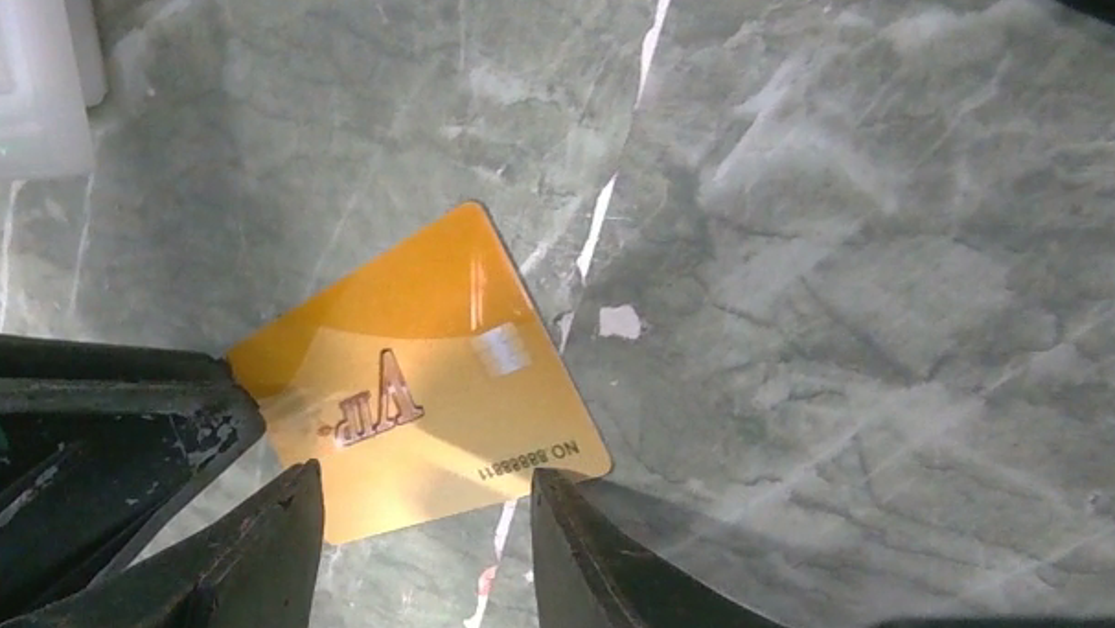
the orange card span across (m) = 0.054
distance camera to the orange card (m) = 0.162
